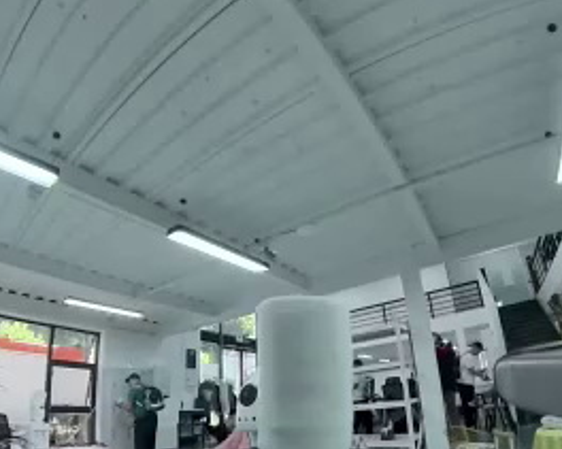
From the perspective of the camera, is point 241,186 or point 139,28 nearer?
point 139,28

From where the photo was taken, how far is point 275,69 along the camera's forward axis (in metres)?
1.87

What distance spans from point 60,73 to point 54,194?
1309 millimetres

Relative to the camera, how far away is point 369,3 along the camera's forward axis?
59.90 inches

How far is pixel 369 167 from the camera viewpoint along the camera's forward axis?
2.64 m

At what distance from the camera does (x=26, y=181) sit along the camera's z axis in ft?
7.89

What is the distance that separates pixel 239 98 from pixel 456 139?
1648 millimetres

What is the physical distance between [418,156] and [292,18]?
157.2cm

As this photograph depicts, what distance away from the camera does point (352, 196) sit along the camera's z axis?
298.4 cm

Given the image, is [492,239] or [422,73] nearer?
[422,73]

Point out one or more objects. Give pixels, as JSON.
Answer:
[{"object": "white cylinder", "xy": [301, 390]}]

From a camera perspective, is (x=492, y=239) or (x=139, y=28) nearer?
(x=139, y=28)

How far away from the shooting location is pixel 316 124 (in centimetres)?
225.1

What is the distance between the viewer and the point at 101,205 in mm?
2457

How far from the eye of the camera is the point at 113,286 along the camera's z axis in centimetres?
418.1

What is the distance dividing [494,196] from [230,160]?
8.576 ft

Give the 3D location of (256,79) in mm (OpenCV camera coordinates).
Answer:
(-148, -878, 1926)

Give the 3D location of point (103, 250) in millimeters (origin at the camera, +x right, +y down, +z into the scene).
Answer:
(-2086, 239, 3529)
